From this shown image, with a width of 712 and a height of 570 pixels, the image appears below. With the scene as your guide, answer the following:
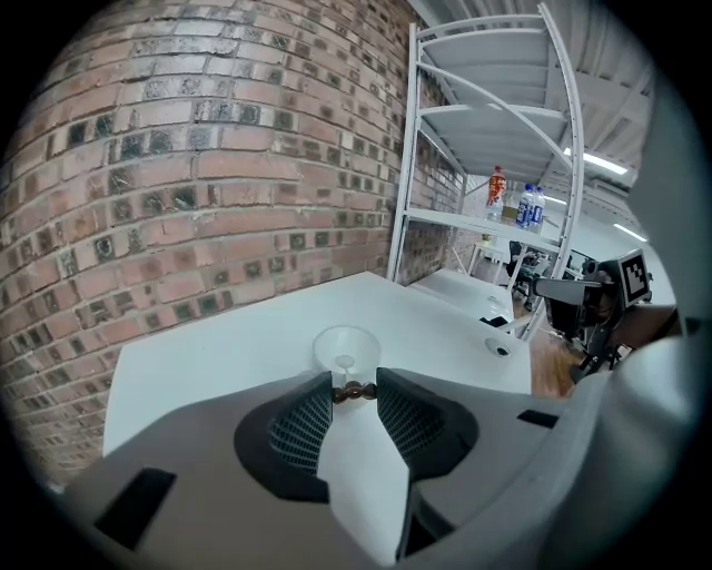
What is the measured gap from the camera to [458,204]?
4.016ft

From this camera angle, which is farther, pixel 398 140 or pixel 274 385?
pixel 398 140

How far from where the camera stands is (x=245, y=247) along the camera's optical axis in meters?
0.345

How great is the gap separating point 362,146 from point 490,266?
16.459 ft

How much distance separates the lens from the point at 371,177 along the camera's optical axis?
1.733 feet

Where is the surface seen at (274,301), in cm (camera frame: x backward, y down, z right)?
(-42.6, 4.9, -22.2)

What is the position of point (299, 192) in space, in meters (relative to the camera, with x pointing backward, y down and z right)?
(-0.387, -0.233, -0.144)

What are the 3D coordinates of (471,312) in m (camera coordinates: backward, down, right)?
(-0.766, 0.152, 0.594)

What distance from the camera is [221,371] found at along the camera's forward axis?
0.719 ft

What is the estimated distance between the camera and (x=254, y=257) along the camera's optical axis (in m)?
0.368

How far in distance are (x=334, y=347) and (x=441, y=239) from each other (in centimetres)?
130.9

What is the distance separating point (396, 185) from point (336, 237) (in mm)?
368

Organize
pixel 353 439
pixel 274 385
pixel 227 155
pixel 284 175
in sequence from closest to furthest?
pixel 274 385
pixel 353 439
pixel 227 155
pixel 284 175

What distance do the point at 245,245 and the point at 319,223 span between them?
8.32 inches

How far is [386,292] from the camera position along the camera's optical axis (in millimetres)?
532

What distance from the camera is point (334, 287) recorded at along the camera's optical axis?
53.1 centimetres

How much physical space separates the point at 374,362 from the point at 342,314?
239 millimetres

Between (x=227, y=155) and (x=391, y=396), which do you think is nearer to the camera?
(x=391, y=396)

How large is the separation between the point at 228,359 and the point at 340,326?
8.78 inches

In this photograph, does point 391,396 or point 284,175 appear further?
point 284,175

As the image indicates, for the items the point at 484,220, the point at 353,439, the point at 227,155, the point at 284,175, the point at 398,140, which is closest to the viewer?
the point at 353,439

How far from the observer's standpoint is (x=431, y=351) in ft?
1.017

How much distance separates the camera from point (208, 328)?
0.294 m
